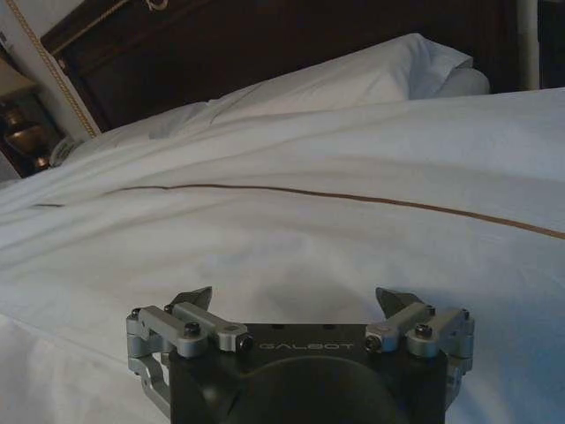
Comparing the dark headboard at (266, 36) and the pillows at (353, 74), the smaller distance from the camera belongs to the pillows.
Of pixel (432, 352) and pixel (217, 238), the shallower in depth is pixel (432, 352).
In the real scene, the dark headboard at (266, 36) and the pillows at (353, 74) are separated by twenty-one inches, point to point.
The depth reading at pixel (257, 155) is fifteen inches.
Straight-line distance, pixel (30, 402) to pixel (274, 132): fourteen inches.
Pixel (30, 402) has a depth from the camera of twelve inches.
